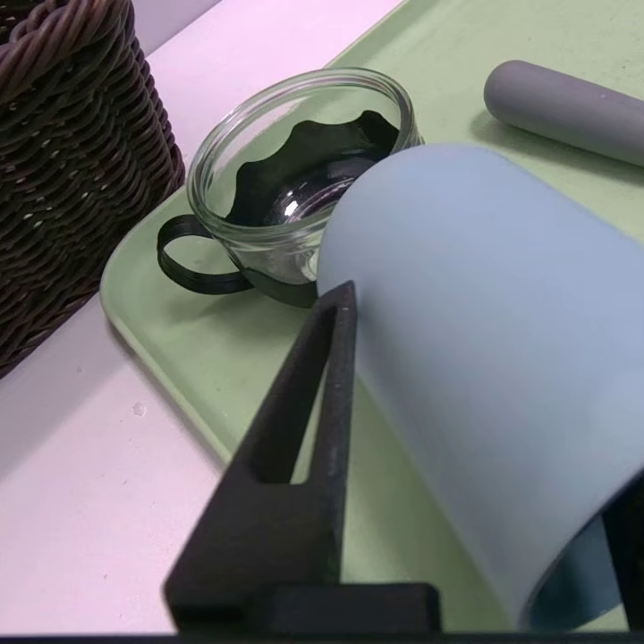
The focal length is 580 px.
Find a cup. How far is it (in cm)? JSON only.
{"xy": [324, 123], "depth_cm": 20.7}
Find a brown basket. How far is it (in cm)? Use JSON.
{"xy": [9, 155], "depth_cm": 18.4}
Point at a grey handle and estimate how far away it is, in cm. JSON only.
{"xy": [558, 105], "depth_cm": 20.3}
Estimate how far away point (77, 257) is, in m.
0.24
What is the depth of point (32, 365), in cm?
24.3
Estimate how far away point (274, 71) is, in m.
0.32
